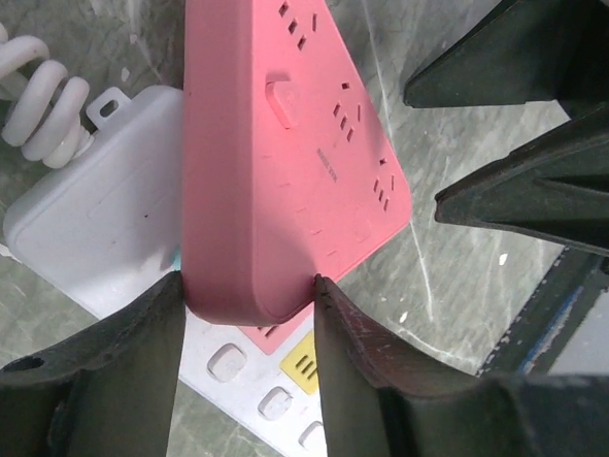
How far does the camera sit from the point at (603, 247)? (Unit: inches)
6.6 in.

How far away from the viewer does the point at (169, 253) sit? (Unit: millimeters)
162 mm.

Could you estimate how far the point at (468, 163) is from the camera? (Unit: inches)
11.7 in.

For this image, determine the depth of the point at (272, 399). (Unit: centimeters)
21.5 cm.

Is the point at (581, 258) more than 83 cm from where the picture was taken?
No.

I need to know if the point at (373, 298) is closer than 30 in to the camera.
Yes.

